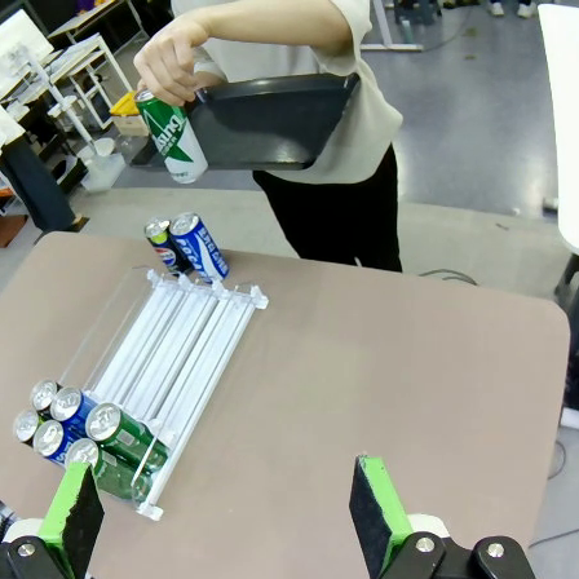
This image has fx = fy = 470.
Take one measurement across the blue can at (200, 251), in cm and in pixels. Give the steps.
Real size ~ 12.8 cm
Endpoints: (180, 216), (217, 280)
Size in pixels = sqrt((217 - 180)**2 + (280 - 216)**2) = 74 px
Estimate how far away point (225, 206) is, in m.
2.362
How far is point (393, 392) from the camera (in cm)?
59.1
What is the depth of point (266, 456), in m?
0.607
